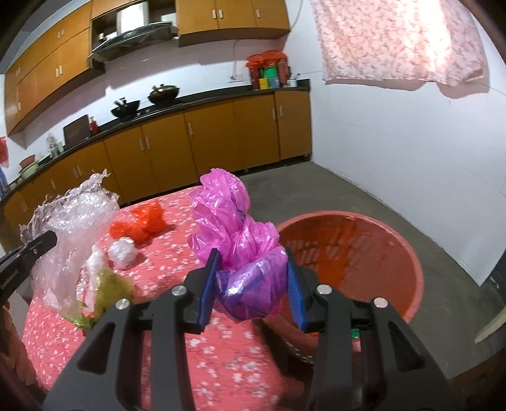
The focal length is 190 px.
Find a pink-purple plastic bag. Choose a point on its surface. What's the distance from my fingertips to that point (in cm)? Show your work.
Where the fingertips would meet: at (253, 260), depth ≈ 12.9 cm
Pink-purple plastic bag: at (250, 284), depth ≈ 9.4 cm
Forward = object depth − fingertip depth = 9.4 − 12.9 = -3.5 cm
Right of the fingertips ≈ -0.2 cm
Down from the fingertips ≈ 0.3 cm
Total distance = √(forward² + right² + down²) = √((-3.5)² + (-0.2)² + 0.3²) = 3.5 cm
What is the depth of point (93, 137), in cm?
116.6
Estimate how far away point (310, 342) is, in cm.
16.6
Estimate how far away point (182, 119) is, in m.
1.391
